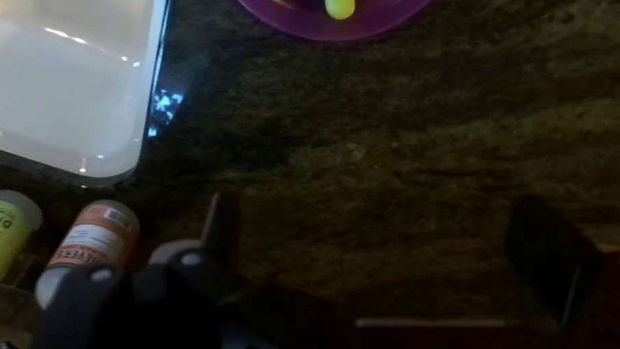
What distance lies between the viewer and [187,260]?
114mm

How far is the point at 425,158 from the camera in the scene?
0.484 m

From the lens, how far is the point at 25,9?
640 mm

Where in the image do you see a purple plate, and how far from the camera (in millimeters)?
[301, 27], 401 millimeters

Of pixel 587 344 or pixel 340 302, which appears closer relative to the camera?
pixel 587 344

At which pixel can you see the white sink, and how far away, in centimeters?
(153, 45), 43.4 centimeters

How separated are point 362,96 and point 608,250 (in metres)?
0.322

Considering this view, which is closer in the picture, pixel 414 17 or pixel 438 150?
pixel 414 17

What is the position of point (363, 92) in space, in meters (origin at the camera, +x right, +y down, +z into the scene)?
(0.046, -0.072, 0.441)

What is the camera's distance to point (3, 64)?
0.620 m

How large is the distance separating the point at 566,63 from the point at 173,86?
0.332 m

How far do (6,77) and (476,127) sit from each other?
0.560m

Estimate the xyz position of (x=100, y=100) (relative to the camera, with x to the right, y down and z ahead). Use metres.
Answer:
(-0.265, -0.094, 0.613)

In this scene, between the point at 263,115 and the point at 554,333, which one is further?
the point at 554,333

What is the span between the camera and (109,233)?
50.3 cm

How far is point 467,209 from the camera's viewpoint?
0.521 meters

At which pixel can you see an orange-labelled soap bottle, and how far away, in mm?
[96, 237], 491 mm

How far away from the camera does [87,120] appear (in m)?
0.582

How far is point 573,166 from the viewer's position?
1.574 ft

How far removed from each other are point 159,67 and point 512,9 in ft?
0.963
